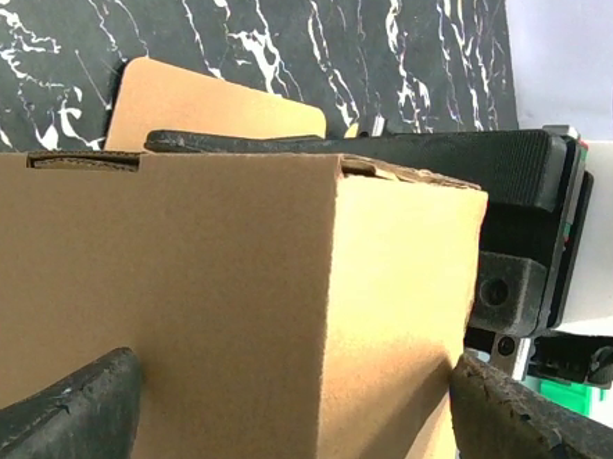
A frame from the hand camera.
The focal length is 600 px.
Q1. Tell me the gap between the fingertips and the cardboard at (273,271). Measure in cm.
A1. About 4.4 cm from the cardboard at (273,271).

